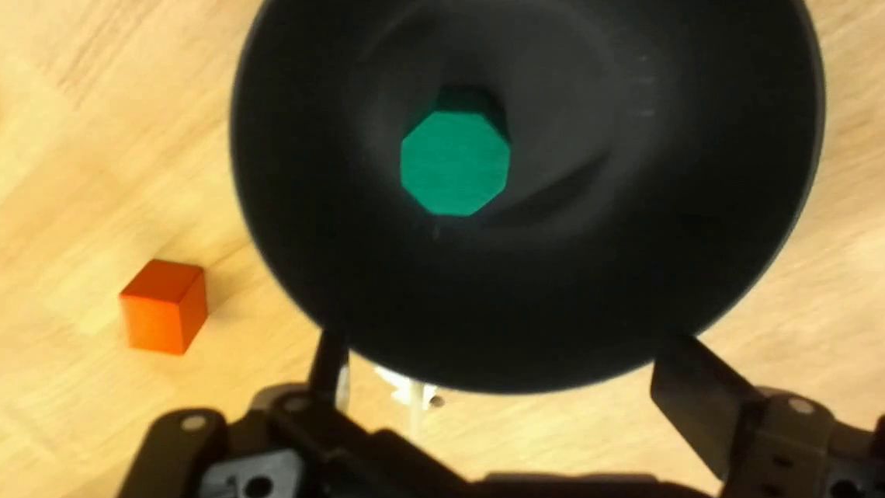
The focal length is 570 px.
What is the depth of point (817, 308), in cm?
25.5
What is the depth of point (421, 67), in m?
0.22
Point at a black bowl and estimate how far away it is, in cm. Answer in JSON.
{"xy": [519, 297], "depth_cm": 24.2}
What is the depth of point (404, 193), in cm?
24.4
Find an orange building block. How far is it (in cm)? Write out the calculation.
Location: (164, 297)
Opposite edges: (156, 350), (170, 262)
Apparent size = √((170 − 156)² + (350 − 262)²) = 89 px
Real size ≈ 4.3 cm
Distance = focal length × real size ÷ apparent size = 570 × 4.3 ÷ 89 = 27.5 cm
